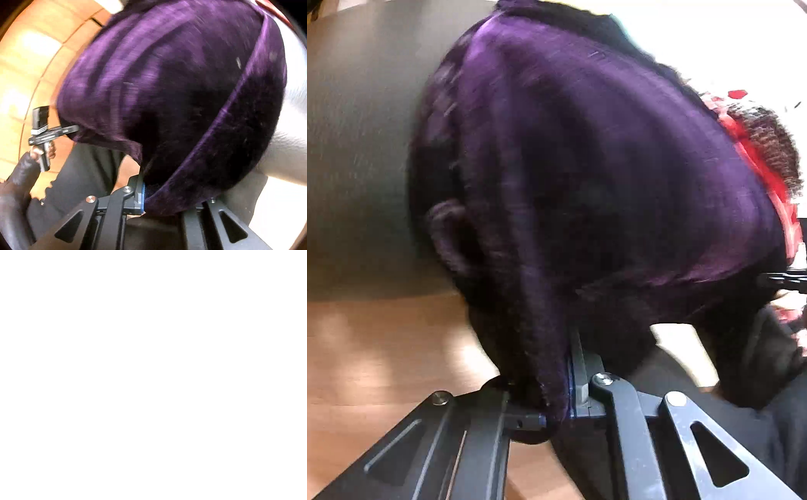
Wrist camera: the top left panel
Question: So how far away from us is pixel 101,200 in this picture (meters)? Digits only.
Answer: 0.067

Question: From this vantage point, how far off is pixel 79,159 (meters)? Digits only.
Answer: 0.281

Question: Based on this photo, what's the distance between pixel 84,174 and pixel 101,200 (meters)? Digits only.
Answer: 0.243

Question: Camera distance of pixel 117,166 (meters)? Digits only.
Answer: 0.318

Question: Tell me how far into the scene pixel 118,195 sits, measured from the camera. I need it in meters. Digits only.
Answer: 0.074

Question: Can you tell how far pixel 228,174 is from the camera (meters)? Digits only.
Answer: 0.053

